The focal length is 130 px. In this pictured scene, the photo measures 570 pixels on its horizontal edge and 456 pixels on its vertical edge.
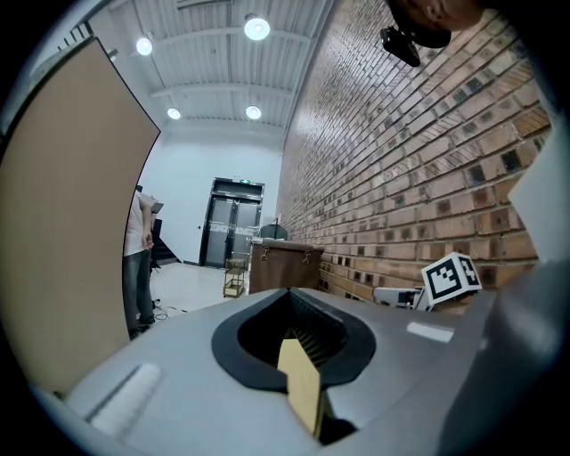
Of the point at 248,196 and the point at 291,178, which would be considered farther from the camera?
the point at 248,196

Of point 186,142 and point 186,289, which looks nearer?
point 186,289

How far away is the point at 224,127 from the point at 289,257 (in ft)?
19.771

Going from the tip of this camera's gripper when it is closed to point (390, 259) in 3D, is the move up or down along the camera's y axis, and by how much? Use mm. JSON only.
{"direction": "down", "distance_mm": 71}

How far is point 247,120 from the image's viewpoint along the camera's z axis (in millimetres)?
4532

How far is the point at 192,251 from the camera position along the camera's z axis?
3828mm

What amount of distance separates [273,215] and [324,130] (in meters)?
3.533

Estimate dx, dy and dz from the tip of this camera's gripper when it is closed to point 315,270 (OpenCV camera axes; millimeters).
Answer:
(159, 197, 614)

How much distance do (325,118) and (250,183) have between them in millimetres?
3708

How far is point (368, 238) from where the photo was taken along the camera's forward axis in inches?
21.41

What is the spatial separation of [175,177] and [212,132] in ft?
7.456

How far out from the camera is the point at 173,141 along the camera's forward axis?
152.28 inches

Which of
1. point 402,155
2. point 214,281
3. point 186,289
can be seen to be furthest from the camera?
point 214,281

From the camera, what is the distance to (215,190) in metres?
4.243

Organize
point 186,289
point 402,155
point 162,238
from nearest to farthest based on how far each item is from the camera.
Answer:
point 402,155, point 186,289, point 162,238

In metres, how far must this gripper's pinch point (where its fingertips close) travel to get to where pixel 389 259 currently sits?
0.489

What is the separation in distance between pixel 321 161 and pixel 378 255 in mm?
989

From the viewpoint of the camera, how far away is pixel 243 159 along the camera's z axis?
4.466m

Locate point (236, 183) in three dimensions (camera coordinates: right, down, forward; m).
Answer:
(-1.722, -1.459, 4.411)

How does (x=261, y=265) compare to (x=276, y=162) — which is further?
(x=276, y=162)

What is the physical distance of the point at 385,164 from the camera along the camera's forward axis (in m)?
0.467

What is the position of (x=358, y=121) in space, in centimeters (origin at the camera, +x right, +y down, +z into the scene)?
(43.5, -62.7, 63.0)

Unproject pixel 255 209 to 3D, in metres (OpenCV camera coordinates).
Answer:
(-1.045, -0.545, 4.475)

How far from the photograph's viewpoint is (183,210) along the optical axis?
3862 millimetres

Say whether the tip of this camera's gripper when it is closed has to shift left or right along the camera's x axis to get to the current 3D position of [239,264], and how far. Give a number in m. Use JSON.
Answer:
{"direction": "left", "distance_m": 0.922}

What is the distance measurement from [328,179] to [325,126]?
0.614 metres

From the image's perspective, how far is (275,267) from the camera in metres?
0.684
